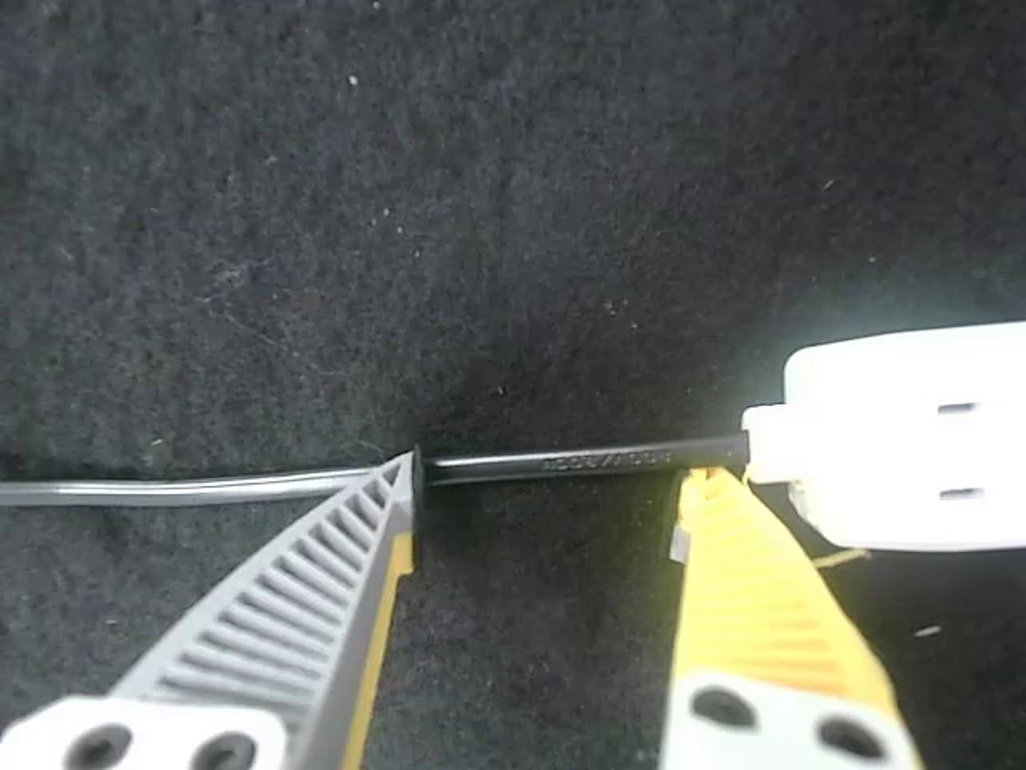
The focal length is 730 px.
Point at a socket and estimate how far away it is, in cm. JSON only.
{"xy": [906, 435], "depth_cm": 9.8}
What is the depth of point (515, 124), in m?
0.113
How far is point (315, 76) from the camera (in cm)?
11.4
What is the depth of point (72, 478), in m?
0.128
